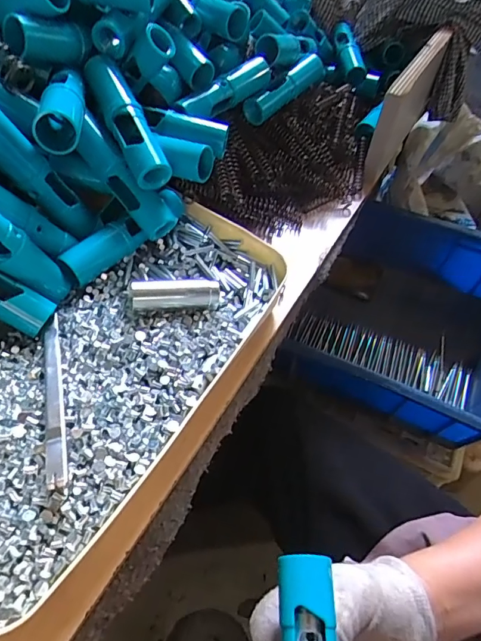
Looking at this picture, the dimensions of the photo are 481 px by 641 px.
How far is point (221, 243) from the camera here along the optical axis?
411 mm

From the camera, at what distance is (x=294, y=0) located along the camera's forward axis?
1.890ft

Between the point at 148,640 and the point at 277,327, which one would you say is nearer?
the point at 277,327

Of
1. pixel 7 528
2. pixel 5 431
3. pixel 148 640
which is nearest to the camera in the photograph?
pixel 7 528

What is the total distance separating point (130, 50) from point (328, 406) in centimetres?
53.3

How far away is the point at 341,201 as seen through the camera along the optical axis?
20.35 inches

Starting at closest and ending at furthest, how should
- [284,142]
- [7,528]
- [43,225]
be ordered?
[7,528], [43,225], [284,142]

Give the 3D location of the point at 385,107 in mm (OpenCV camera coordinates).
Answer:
(153, -225, 469)

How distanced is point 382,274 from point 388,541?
475 millimetres

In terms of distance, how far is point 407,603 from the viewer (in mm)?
291

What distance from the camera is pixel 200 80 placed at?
446 millimetres

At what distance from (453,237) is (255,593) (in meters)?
0.68

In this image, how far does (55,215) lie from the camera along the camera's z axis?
36.2 cm

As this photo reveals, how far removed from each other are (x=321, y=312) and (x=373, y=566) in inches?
19.75

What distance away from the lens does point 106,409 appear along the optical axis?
28.7 centimetres

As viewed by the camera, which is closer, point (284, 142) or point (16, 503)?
point (16, 503)

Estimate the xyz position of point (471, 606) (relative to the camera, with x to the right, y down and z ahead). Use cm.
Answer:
(16.1, 20.0, 31.0)

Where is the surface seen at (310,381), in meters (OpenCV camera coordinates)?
(0.106, 0.092, 0.671)

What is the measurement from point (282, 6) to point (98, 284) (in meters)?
0.47

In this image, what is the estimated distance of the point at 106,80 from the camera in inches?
14.56

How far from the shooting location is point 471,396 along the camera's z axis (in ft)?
2.23

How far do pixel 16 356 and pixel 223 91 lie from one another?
31.3cm

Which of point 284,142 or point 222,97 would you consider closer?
point 222,97
